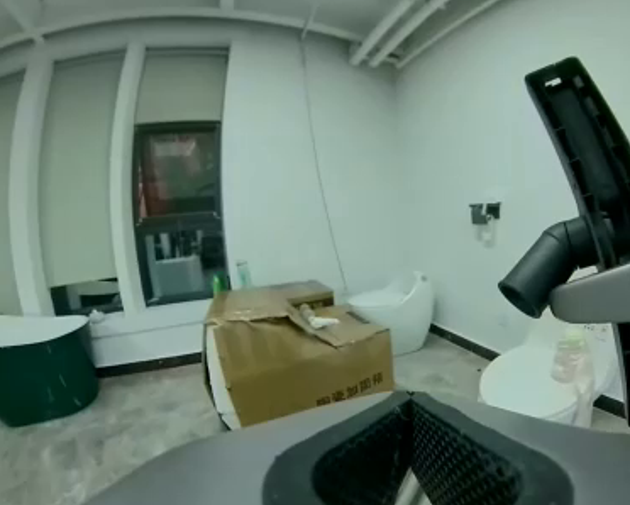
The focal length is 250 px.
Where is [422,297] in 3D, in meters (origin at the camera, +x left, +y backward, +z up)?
(-0.753, -1.686, -0.325)

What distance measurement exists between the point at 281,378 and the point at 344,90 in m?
2.320

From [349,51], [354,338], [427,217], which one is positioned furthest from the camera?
[349,51]

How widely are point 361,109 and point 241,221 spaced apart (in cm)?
143.7

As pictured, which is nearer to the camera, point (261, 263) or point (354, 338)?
point (354, 338)

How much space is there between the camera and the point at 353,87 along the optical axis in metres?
2.169

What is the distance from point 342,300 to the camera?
88.24 inches

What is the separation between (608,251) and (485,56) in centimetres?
193.0

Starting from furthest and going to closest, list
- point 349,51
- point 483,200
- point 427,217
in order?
point 349,51, point 427,217, point 483,200

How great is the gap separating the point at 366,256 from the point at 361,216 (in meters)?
0.368

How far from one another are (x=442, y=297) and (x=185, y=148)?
245.2 cm

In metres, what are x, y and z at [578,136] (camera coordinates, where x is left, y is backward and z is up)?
(-0.161, -0.099, 0.082)

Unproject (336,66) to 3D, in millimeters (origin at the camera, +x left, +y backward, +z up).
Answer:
(-87, -2133, 1714)

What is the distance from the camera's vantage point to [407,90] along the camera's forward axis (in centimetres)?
202.7

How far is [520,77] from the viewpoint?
99.0cm

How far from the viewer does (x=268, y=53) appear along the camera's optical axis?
2003 millimetres

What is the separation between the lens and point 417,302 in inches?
65.79

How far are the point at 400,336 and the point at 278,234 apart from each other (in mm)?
1219

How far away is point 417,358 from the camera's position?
1.659 m

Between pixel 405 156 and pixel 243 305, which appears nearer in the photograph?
pixel 243 305

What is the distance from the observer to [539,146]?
95.8 centimetres

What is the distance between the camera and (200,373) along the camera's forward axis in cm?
185.8
